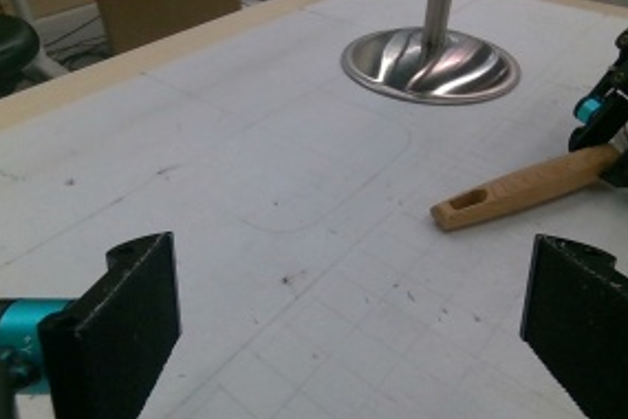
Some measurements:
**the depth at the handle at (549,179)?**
That's 26.4 cm.

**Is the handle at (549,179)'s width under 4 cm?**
Yes.

